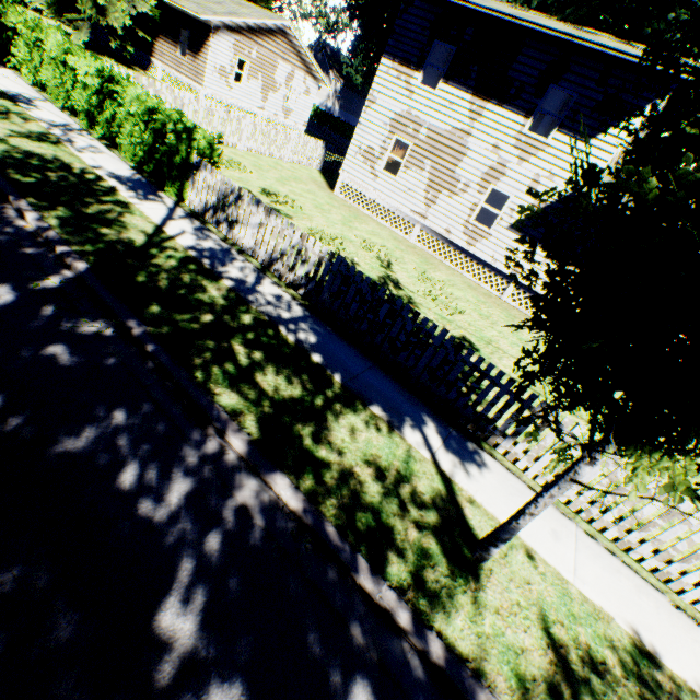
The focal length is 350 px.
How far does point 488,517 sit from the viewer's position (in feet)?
15.4

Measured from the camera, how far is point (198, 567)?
120 inches

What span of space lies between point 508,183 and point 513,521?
13.8m

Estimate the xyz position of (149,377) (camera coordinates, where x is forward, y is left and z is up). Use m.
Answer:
(4.41, 2.53, -0.35)

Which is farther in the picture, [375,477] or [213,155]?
[213,155]

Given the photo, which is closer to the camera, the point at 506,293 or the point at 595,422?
the point at 595,422

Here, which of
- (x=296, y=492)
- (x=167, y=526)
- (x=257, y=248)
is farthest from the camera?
(x=257, y=248)

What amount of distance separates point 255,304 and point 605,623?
6744 mm

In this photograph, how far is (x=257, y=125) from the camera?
17125mm

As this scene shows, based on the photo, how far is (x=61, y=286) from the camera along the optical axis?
5.05 m

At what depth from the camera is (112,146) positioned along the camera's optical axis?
10.5m

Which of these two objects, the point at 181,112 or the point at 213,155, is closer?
the point at 213,155

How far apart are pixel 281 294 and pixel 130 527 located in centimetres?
502

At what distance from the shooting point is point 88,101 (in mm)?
9922

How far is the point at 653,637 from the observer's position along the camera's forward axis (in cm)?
427

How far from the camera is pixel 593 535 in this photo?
17.4 feet

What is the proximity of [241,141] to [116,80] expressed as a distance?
8.44 meters

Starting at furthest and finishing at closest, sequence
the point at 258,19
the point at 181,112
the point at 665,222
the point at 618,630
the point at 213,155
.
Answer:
1. the point at 258,19
2. the point at 181,112
3. the point at 213,155
4. the point at 618,630
5. the point at 665,222

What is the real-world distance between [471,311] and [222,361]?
9.37 metres

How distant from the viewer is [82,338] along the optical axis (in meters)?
4.46

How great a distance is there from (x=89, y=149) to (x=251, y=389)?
9.22 metres

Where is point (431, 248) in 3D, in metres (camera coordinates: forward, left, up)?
(16.17, -3.77, 4.67)

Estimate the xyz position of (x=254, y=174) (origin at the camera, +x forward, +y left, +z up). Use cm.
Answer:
(1473, 403, 739)
